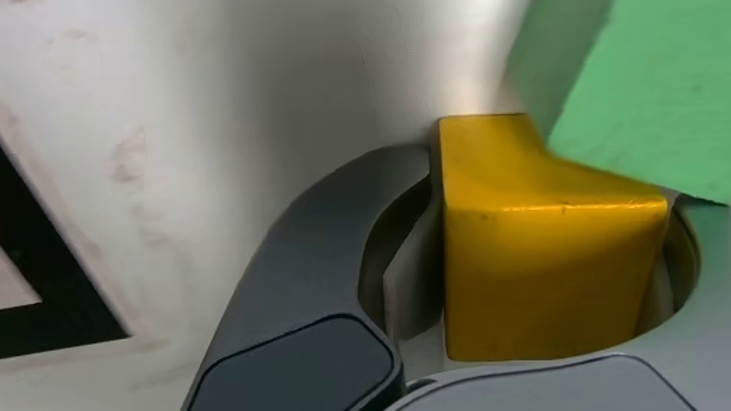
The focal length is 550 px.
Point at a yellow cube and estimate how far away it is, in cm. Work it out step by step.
Pixel: (552, 241)
Endpoints: (445, 239), (662, 233)
Apparent span = √((662 − 445)² + (239 − 233)²) = 217 px
Real span ≈ 3.6 cm
Depth = focal length × real span ÷ apparent span = 550 × 3.6 ÷ 217 = 9.1 cm
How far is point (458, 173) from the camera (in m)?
0.102
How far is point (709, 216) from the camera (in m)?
0.089
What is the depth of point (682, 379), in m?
0.062
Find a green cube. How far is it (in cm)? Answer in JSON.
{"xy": [680, 34], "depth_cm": 8.1}
